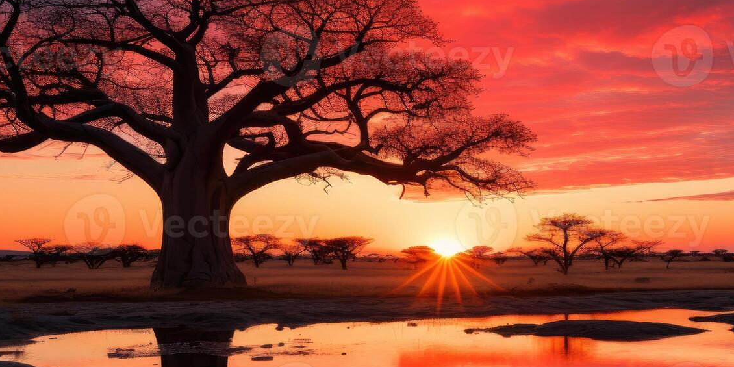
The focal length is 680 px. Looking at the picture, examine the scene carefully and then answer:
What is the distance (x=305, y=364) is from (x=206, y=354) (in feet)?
8.38

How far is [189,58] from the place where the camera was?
91.1 ft

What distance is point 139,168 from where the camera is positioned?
96.3 ft

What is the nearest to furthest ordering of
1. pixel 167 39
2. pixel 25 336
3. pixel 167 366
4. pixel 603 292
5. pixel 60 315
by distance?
1. pixel 167 366
2. pixel 25 336
3. pixel 60 315
4. pixel 167 39
5. pixel 603 292

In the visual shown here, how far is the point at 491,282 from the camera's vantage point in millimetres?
49324

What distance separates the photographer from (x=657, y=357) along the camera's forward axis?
42.9 feet

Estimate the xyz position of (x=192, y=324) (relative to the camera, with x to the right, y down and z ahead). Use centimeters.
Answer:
(-489, 401, 1982)

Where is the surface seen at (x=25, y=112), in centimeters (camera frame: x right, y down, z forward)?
(-1214, -251, 2595)

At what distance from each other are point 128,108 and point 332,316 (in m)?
12.7

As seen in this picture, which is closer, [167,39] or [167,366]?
[167,366]

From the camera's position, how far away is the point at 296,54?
86.1 ft

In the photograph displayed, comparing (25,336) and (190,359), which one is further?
(25,336)

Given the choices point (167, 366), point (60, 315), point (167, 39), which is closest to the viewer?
point (167, 366)

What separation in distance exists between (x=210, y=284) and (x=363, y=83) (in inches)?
389

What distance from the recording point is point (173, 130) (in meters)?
28.3

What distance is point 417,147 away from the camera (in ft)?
95.4

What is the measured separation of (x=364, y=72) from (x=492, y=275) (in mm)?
43154

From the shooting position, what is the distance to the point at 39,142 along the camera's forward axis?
95.5ft

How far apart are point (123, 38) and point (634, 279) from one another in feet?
124

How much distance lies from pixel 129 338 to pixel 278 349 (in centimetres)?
449

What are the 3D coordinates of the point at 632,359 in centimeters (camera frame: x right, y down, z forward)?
(526, 349, 1296)

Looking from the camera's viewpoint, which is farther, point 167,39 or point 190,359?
point 167,39

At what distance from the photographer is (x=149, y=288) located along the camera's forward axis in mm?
28880
